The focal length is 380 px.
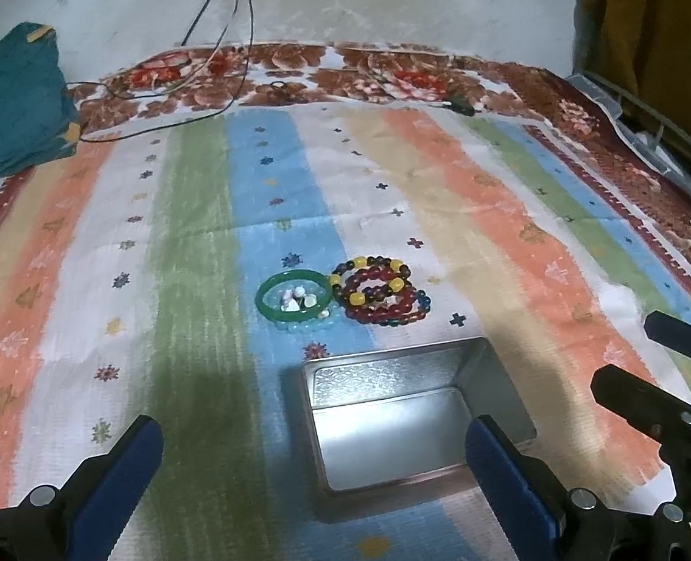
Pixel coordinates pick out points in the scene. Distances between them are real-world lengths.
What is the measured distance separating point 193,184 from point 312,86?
46.1 cm

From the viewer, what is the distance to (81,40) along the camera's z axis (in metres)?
0.669

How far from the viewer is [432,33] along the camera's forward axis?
0.944 meters

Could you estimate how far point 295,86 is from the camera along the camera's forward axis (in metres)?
0.782

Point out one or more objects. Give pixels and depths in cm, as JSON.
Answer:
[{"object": "bed", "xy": [580, 116], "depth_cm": 93.2}, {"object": "striped mat", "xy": [198, 292], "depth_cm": 34.5}]

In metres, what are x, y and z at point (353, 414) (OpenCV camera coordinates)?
(0.007, 0.101, 0.271)

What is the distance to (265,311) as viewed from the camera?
338 millimetres

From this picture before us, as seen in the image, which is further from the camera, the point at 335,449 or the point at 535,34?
the point at 535,34

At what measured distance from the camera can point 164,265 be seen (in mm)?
365

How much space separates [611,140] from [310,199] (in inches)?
41.10

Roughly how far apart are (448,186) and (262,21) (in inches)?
28.83

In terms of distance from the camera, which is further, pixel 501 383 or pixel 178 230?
pixel 178 230

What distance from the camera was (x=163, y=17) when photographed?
72.4 centimetres

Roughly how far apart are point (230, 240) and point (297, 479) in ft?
0.898

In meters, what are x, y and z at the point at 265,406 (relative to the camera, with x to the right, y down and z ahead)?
(-0.060, 0.096, 0.270)

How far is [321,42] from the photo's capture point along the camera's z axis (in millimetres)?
887

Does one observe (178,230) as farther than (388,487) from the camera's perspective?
Yes

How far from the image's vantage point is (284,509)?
21.0cm
